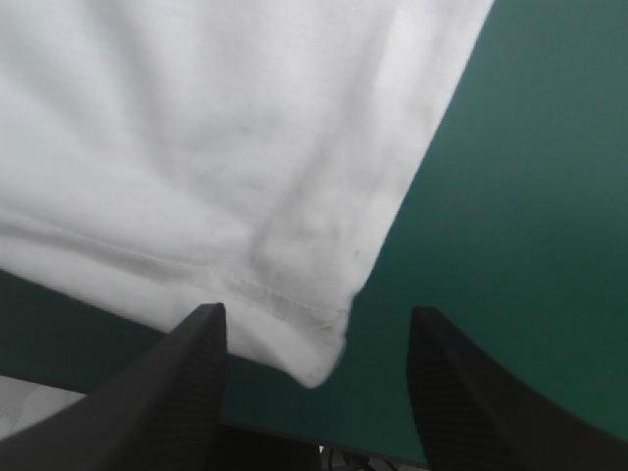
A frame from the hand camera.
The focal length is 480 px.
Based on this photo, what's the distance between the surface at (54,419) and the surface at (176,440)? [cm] ~2.1 centimeters
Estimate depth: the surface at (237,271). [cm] ~14.5 centimeters
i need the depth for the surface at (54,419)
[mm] ~71 millimeters
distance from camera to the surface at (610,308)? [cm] ~16.8 centimeters
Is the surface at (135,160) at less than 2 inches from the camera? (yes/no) no
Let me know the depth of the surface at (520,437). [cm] ~6.8 centimeters
